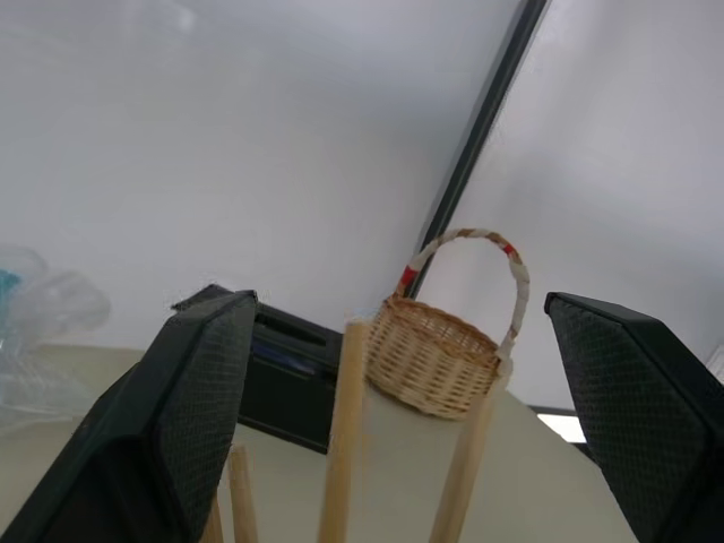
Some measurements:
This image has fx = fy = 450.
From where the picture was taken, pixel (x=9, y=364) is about 0.360 m away.
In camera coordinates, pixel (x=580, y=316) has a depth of 0.090 m.
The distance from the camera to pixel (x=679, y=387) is 0.063 m.
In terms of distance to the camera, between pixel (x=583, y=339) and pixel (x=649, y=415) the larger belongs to pixel (x=583, y=339).
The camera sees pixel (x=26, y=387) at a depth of 0.367 m.
